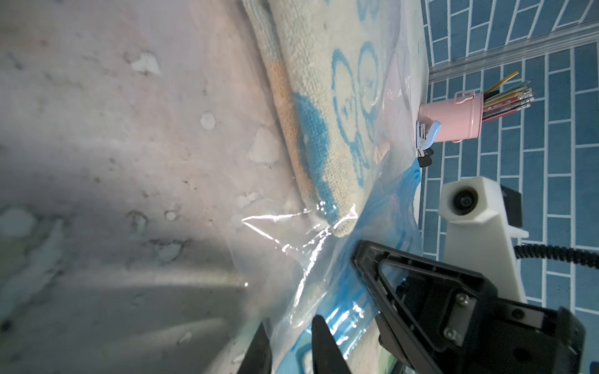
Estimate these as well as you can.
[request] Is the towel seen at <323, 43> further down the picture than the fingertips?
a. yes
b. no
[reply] b
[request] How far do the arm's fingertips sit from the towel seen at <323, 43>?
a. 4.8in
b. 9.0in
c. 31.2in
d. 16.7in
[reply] a
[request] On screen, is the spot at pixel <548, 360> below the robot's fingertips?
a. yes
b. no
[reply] a
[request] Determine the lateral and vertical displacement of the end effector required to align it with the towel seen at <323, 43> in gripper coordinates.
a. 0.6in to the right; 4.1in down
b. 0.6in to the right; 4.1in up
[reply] b
